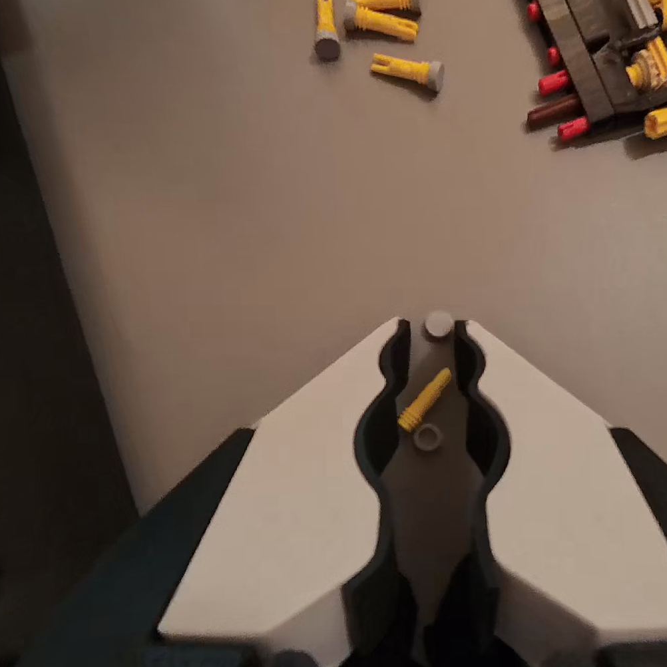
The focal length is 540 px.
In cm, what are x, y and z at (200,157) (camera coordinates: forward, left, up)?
(17.8, 3.6, 5.1)

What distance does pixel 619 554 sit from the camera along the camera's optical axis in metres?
0.06

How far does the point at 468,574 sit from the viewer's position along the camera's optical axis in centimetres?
13.6

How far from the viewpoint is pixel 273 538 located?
0.08 m

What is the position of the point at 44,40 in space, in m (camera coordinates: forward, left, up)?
(0.195, 0.083, 0.087)

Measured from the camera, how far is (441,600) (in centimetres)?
13.7

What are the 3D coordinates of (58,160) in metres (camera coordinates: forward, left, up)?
(0.185, 0.077, 0.049)

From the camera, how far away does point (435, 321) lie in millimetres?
152

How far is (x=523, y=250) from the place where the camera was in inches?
6.06

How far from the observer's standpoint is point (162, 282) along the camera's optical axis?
17.1 cm

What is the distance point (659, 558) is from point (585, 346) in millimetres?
92

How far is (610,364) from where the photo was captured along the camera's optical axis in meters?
0.14

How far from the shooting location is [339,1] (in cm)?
18.2

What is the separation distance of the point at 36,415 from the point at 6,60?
0.12 m
